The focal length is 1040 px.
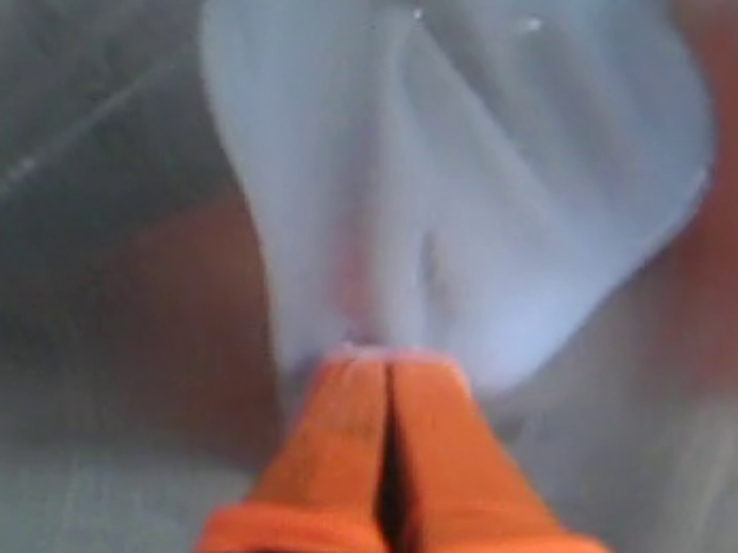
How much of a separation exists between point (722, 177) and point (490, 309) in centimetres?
3.2

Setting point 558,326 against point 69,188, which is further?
point 558,326

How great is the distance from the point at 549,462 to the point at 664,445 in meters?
0.016

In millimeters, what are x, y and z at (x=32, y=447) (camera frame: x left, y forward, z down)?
(36, 117, 18)

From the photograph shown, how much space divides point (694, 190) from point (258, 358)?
0.055m

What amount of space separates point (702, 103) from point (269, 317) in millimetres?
56

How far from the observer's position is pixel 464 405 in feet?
0.348

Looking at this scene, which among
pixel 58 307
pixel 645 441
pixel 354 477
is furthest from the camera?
pixel 645 441

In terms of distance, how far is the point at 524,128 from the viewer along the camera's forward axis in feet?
0.384

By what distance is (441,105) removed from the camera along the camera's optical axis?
0.114m

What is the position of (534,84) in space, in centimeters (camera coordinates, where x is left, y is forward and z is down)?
(-1.9, 11.5, -2.1)

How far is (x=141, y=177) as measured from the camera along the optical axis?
0.355 feet

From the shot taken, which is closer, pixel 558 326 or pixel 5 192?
pixel 5 192

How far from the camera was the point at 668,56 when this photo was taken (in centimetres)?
11.8

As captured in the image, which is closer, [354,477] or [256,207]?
[354,477]

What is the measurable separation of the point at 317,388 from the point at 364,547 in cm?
3.0

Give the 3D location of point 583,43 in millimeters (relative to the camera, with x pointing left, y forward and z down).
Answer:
(-24, 114, -26)

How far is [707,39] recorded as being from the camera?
4.65 inches

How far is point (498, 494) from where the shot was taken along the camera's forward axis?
0.090 metres

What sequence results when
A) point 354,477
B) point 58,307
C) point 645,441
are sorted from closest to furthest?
point 354,477 → point 58,307 → point 645,441

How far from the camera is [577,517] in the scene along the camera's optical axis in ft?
0.455

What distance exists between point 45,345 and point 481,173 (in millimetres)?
51

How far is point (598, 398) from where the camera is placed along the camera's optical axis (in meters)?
0.133
